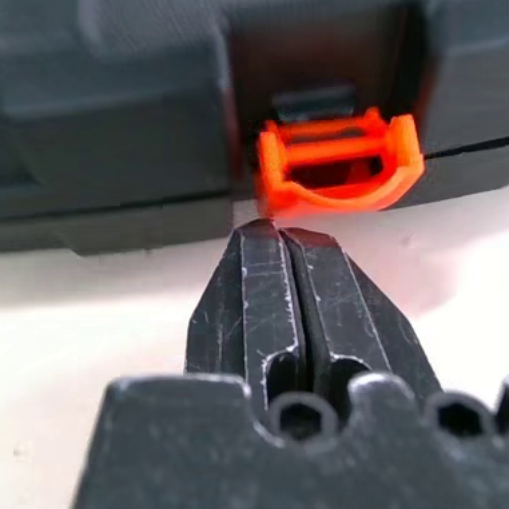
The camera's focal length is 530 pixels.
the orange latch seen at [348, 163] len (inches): 1.1
